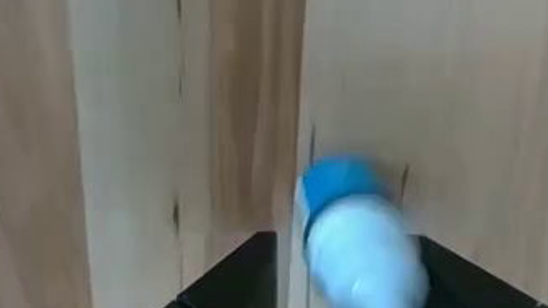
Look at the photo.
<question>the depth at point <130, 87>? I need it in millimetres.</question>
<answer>I'd estimate 111 mm.</answer>
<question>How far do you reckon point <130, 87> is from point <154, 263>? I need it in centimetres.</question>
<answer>Approximately 4.0 cm.</answer>
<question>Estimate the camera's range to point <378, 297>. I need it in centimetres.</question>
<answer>About 7.8 cm from the camera.</answer>
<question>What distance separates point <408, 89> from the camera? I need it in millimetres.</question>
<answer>About 113 mm.</answer>
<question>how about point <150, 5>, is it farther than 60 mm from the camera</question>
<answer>yep</answer>
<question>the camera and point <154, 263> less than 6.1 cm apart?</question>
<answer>nope</answer>
